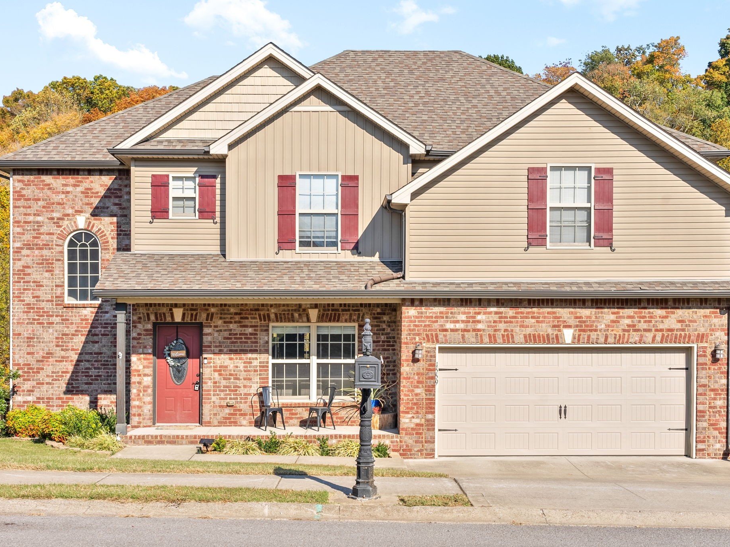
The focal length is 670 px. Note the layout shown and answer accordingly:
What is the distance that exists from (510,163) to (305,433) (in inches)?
272

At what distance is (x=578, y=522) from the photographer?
931 cm

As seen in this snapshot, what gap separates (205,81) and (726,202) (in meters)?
13.2

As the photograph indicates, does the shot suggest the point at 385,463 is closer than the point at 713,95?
Yes

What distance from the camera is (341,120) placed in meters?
15.0

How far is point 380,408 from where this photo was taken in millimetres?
14256

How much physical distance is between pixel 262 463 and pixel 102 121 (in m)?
10.7

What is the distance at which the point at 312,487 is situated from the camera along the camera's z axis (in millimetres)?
10334

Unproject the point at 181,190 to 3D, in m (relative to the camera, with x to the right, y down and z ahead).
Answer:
(-4.19, -1.89, 15.46)

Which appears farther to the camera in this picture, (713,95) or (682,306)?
(713,95)

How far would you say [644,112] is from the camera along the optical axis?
39.8 metres

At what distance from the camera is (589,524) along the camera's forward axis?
927 centimetres

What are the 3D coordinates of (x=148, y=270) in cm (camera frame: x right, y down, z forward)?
(-458, -6, 1431)

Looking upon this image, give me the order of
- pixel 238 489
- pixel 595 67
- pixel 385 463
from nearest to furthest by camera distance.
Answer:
pixel 238 489 → pixel 385 463 → pixel 595 67

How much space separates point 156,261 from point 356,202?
4.59 meters

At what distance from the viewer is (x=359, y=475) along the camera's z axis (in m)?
9.81

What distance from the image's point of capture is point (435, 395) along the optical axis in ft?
44.2

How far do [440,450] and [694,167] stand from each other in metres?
7.68

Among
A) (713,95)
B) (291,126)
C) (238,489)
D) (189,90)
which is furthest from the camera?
(713,95)

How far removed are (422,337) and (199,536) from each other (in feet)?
20.7

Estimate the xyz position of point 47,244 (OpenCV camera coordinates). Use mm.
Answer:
(-7792, -712, 16588)

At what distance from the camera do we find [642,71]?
5160cm

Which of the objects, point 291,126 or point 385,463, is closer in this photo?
point 385,463
